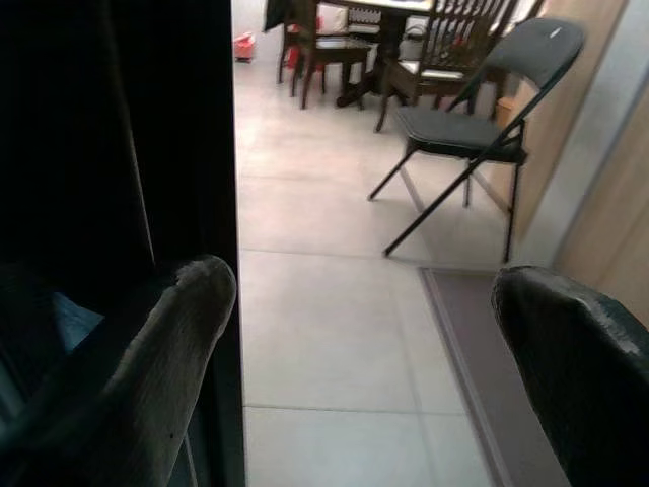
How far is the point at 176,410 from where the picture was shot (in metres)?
0.07

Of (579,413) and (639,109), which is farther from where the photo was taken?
(639,109)

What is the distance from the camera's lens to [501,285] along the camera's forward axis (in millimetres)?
100

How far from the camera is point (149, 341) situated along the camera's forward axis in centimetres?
6.3

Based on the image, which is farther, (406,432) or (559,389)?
(406,432)

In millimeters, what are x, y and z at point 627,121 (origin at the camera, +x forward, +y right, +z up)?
(1009, 749, 299)

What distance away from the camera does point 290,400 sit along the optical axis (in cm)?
86.3

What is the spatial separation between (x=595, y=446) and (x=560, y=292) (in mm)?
26

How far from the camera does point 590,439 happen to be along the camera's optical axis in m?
0.07

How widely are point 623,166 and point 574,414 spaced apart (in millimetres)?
1200

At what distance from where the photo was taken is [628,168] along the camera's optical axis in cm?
100.1

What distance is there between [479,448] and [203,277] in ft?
3.00

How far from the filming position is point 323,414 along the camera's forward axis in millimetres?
850

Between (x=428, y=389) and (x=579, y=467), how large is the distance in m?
0.91

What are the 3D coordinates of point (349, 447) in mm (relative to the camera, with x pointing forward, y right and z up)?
(812, 48, -411)

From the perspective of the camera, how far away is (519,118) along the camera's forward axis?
39.05 inches

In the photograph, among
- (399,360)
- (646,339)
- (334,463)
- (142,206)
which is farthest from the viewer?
(399,360)
